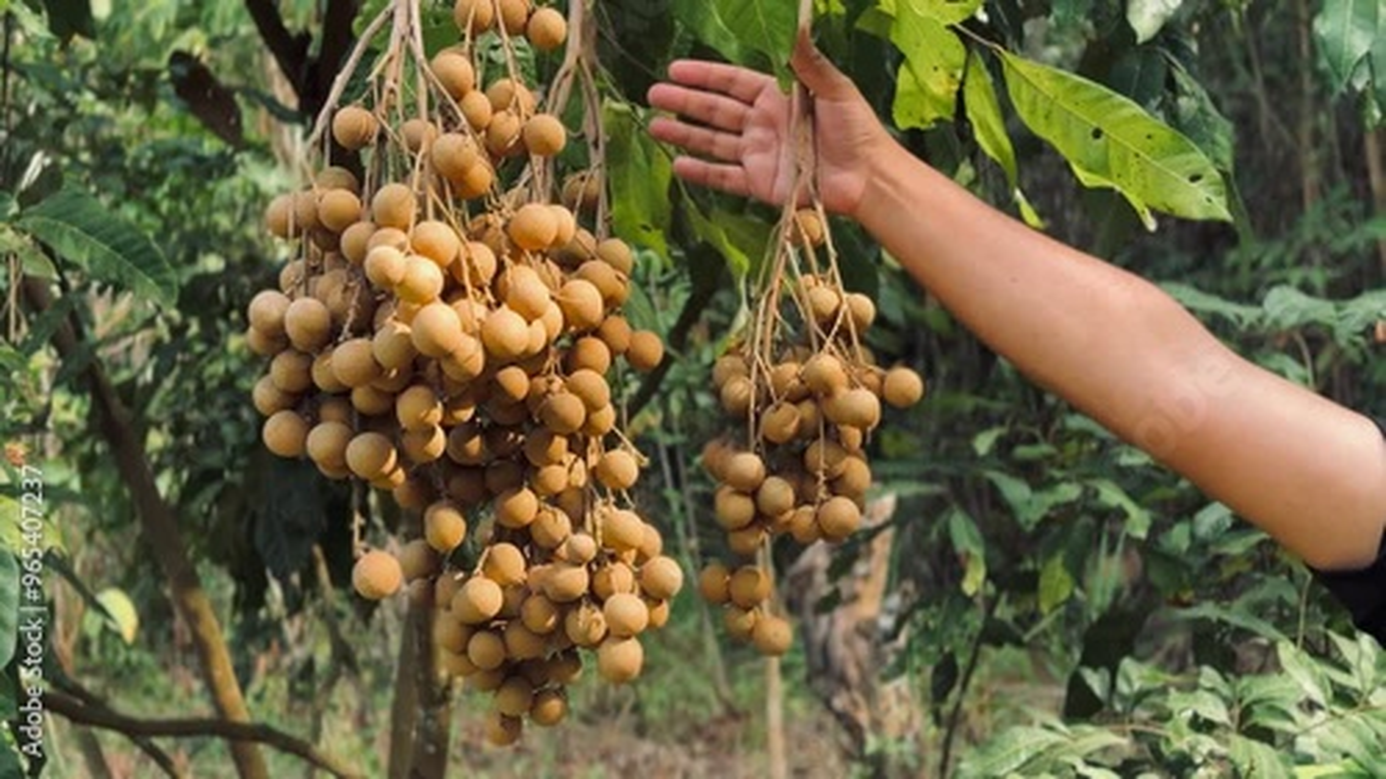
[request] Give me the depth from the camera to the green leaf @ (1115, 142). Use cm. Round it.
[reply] It's about 205 centimetres away.
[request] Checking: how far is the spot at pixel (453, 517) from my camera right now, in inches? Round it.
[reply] The depth is 73 inches.
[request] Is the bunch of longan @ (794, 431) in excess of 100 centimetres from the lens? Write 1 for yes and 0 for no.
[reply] 1
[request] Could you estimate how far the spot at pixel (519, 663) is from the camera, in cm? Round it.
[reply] Its depth is about 193 centimetres.
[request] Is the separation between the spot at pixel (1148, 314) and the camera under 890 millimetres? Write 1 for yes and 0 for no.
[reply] 0
